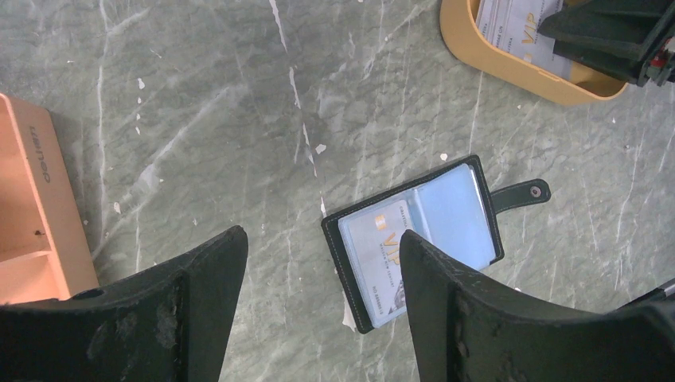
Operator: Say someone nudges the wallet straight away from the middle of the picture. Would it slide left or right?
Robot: Right
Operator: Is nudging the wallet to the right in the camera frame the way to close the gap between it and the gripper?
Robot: No
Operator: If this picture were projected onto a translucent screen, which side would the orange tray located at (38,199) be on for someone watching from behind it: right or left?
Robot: Right
